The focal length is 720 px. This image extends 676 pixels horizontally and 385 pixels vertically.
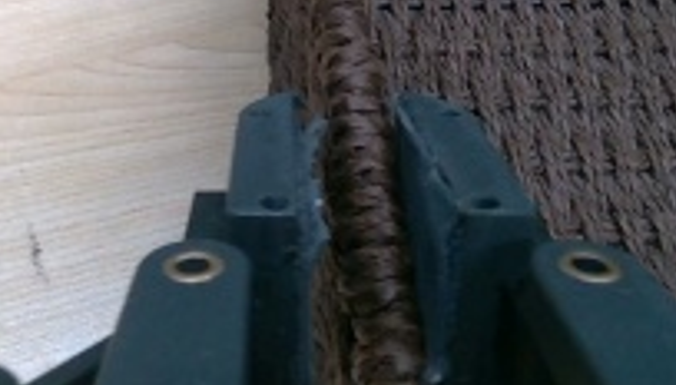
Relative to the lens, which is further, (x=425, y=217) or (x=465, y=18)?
(x=465, y=18)

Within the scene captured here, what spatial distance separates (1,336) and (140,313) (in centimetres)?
15.0

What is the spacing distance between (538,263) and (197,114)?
0.585 ft

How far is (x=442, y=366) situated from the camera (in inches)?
3.32

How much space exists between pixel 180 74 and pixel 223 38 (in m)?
0.023

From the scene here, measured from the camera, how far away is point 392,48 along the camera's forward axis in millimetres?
248

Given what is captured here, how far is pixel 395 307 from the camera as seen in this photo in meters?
0.090

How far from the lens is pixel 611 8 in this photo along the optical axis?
0.271 m

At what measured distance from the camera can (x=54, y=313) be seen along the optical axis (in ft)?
0.653

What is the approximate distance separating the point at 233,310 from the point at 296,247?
0.014 m

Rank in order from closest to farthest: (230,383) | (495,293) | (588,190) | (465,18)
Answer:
1. (230,383)
2. (495,293)
3. (588,190)
4. (465,18)

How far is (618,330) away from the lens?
0.068m

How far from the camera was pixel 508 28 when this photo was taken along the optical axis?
26.1cm

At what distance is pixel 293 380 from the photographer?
0.083 metres

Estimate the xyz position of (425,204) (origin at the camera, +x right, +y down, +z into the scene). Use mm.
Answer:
(10, 1, 89)

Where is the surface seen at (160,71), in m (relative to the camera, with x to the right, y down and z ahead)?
(-0.062, -0.042, 0.244)

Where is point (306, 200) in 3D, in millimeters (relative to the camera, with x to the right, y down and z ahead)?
(-4, 1, 84)

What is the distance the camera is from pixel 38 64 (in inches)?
9.37

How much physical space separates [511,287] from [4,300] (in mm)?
163

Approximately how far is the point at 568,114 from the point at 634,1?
6.5cm

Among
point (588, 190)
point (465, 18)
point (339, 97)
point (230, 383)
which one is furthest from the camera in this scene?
point (465, 18)

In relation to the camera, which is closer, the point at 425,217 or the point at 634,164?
the point at 425,217

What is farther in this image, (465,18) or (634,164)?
(465,18)
